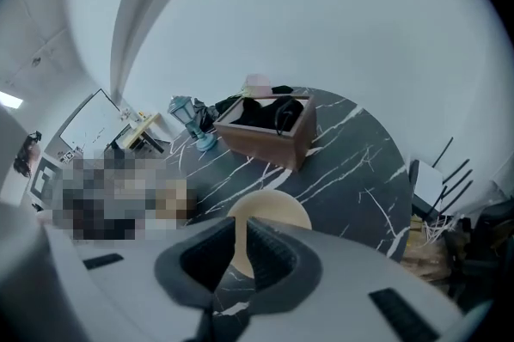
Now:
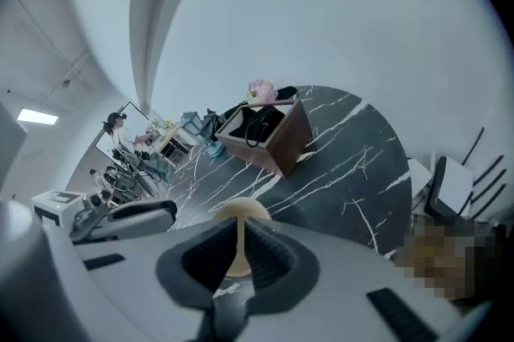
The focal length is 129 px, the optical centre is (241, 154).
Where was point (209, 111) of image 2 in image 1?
[197, 101]
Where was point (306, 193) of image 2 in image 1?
[322, 186]
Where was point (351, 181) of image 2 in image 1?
[361, 173]
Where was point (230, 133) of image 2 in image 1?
[233, 123]
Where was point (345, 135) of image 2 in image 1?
[347, 133]
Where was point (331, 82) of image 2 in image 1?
[325, 86]
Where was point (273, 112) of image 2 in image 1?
[295, 102]
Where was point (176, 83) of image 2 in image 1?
[157, 71]
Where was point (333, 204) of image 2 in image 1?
[349, 194]
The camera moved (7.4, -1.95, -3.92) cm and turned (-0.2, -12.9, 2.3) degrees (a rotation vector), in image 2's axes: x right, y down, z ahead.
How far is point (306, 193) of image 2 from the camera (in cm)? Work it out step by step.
Same point in image 1: (322, 186)
Lens distortion: too large to triangulate
Depth ≈ 20.5 cm
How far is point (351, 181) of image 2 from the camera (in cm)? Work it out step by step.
Same point in image 1: (361, 173)
Lens distortion: too large to triangulate
Depth ≈ 16.8 cm
